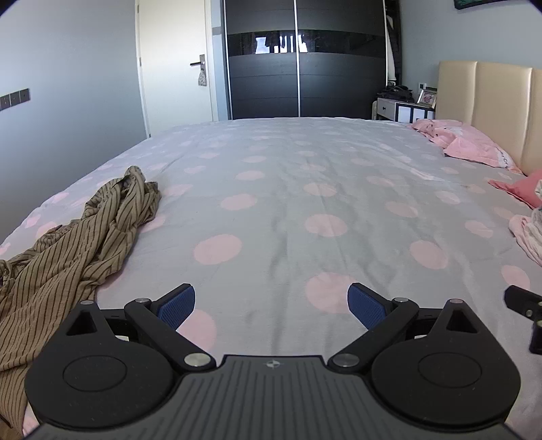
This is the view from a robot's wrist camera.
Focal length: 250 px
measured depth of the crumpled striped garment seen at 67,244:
31.8 cm
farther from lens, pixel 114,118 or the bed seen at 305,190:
pixel 114,118
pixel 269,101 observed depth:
212.8 cm
